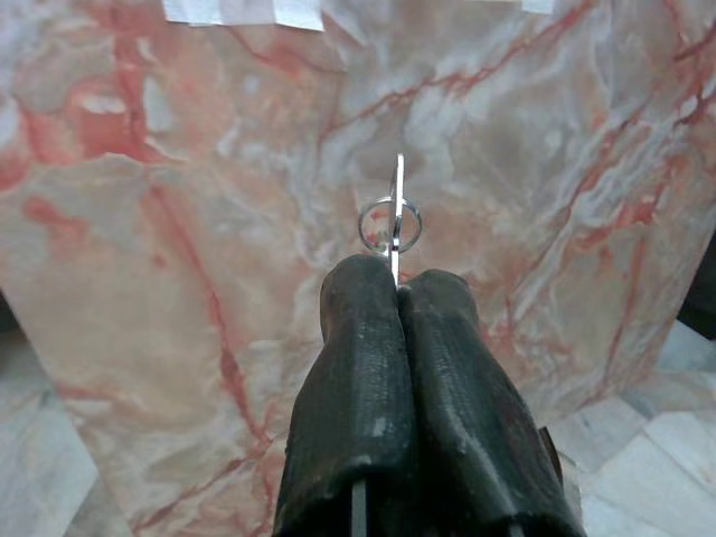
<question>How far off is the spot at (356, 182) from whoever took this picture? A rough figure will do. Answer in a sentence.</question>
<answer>The camera sees the spot at (356, 182) at a depth of 386 mm.</answer>
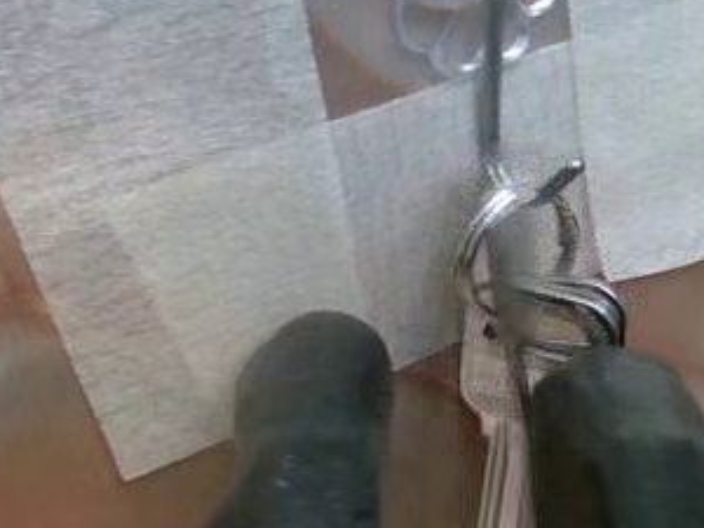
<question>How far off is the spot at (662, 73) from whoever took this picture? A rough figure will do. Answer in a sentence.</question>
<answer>The camera sees the spot at (662, 73) at a depth of 126 mm.</answer>
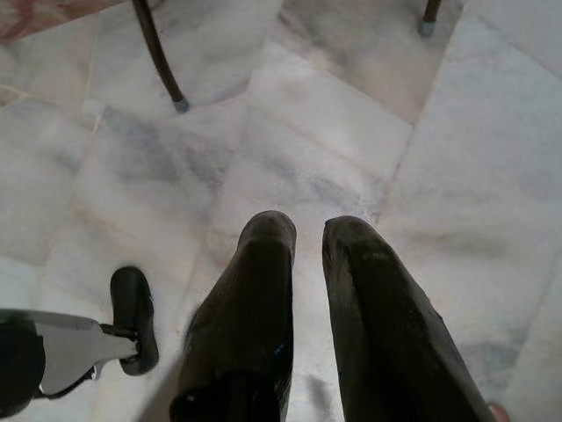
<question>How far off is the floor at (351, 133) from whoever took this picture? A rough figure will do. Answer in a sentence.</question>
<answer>The camera sees the floor at (351, 133) at a depth of 631 mm.</answer>
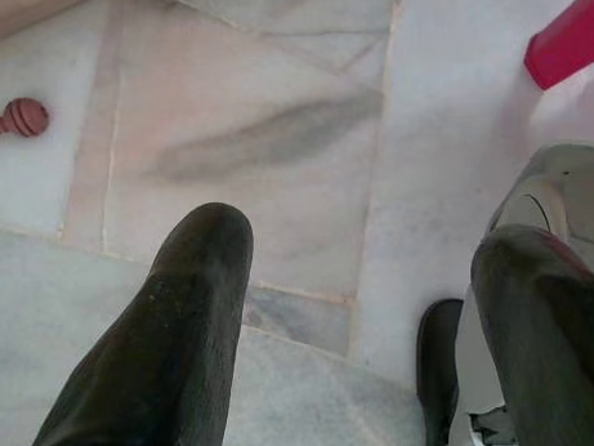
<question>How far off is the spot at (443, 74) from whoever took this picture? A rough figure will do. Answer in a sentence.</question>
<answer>The camera sees the spot at (443, 74) at a depth of 557 mm.</answer>
